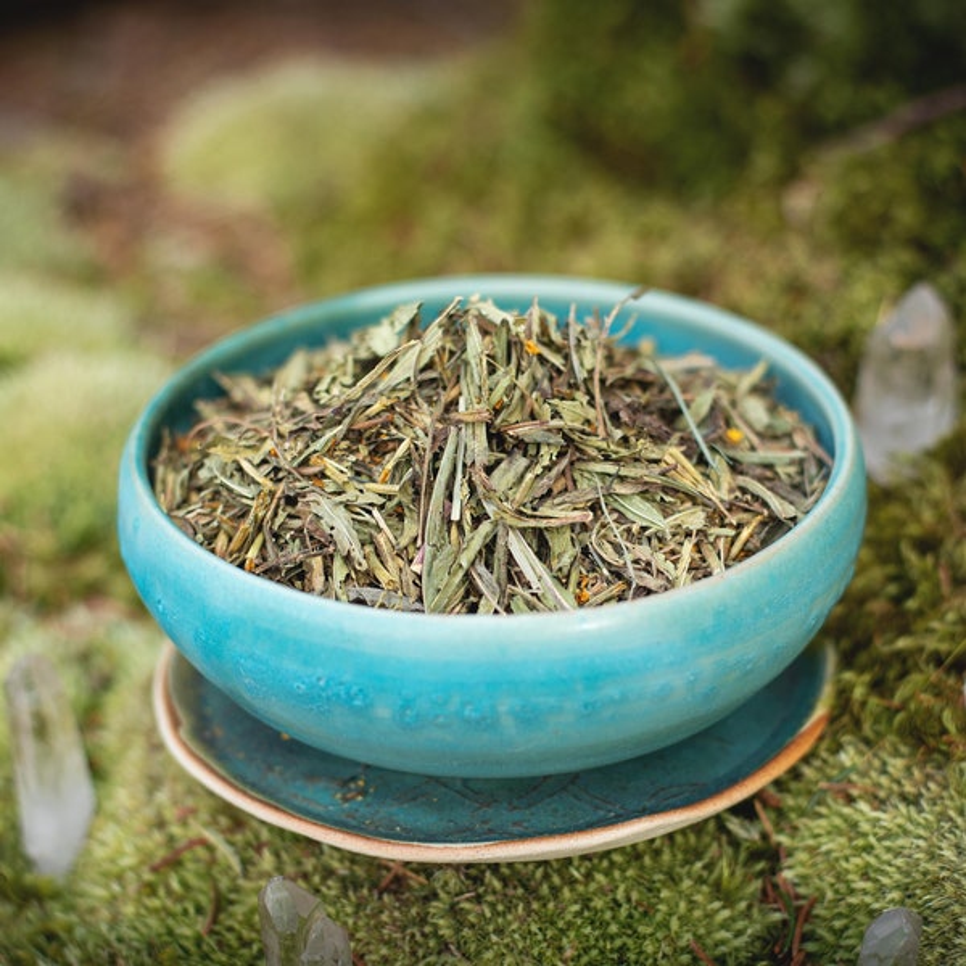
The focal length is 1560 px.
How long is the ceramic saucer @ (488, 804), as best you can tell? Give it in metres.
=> 0.112 metres
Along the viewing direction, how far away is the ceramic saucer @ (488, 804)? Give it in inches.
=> 11.1 inches
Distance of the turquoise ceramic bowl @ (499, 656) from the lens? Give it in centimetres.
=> 24.8 centimetres
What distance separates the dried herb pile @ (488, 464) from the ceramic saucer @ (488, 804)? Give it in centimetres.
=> 6.2 centimetres
